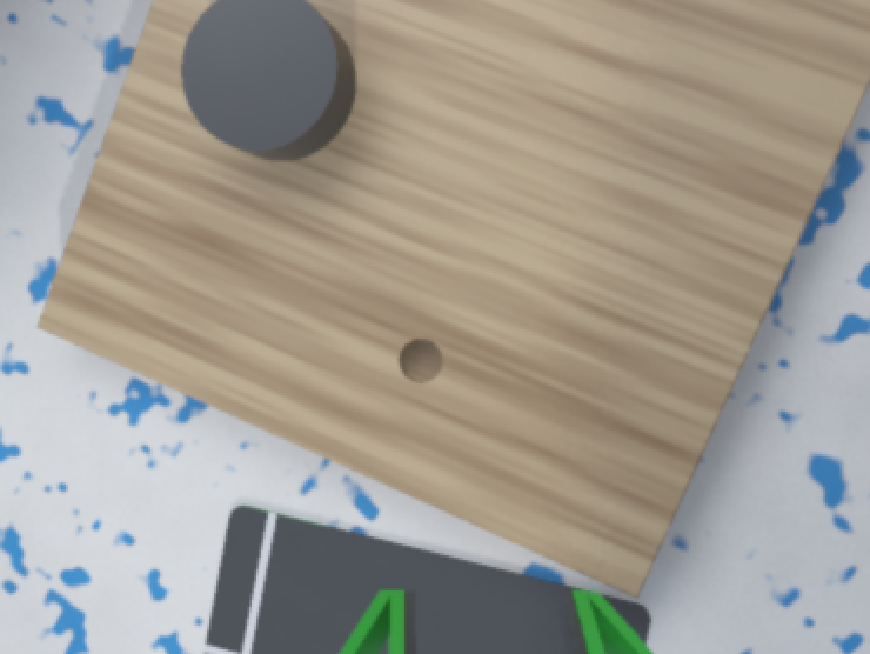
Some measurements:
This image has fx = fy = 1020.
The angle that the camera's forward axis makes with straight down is 9 deg.
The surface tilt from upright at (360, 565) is 90 deg.
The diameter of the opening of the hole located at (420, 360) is 0.3in.
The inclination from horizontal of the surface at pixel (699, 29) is 0 deg.
